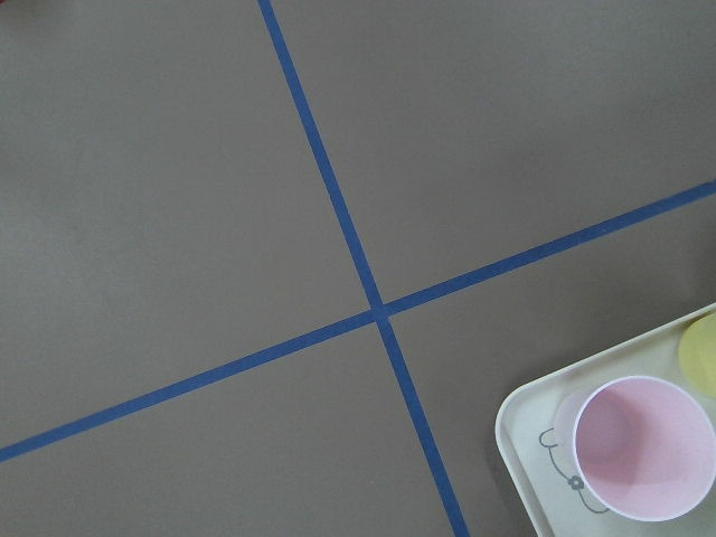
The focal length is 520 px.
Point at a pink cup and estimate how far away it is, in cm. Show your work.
Pixel: (638, 436)
Edge pixels: (604, 384), (686, 512)
Apparent size = sqrt((686 - 604)^2 + (512 - 384)^2) = 152 px
Actual size: about 9.4 cm
Depth = focal length * actual size / apparent size = 520 * 9.4 / 152 = 32.2 cm
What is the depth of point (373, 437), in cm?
38.1
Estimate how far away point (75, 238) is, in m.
0.433
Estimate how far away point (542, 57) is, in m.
0.422
